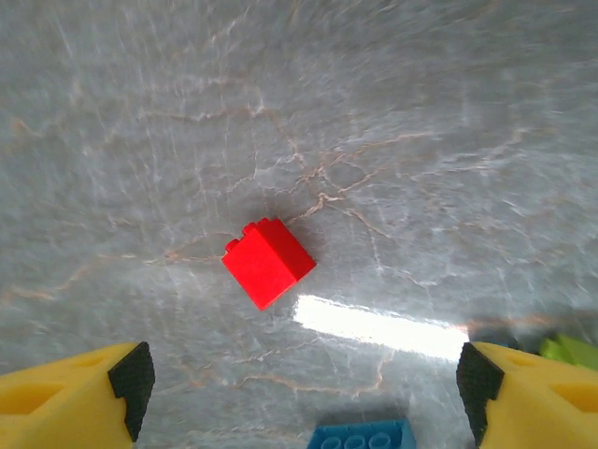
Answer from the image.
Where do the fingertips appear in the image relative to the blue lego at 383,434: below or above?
In the image, the fingertips are above the blue lego at 383,434.

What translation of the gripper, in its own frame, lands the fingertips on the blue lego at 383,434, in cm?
It's 4.8 centimeters to the right, 13.8 centimeters down and 7.1 centimeters forward in the gripper's frame.

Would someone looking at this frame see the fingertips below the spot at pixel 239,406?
No.

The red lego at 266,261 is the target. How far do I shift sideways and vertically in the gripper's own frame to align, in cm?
The sideways and vertical offset from the gripper's axis to the red lego at 266,261 is 2.0 centimeters to the left and 3.6 centimeters down.

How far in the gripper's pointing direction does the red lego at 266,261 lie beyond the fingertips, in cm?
Around 10.4 centimeters to go.

